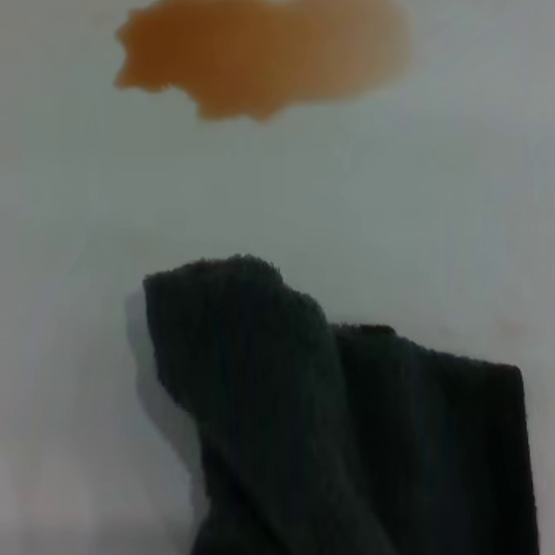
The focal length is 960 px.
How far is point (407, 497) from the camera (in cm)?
20.3
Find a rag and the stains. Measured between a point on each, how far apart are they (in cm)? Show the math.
Rag: pixel (337, 433), depth ≈ 19.6 cm
Stains: pixel (260, 51), depth ≈ 26.4 cm
Offset across the image ≈ 8.8 cm
Depth offset = 26.4 - 19.6 = 6.8 cm
Distance = sqrt(offset across the image^2 + depth offset^2) = sqrt(8.8^2 + 6.8^2) = 11.1 cm
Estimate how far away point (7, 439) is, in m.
0.217
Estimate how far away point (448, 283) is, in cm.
23.7
